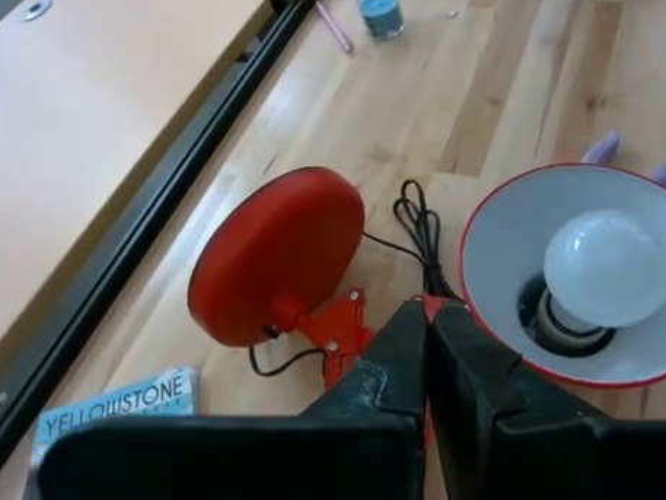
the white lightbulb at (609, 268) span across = 5.8 cm
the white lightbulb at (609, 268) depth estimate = 22.8 cm
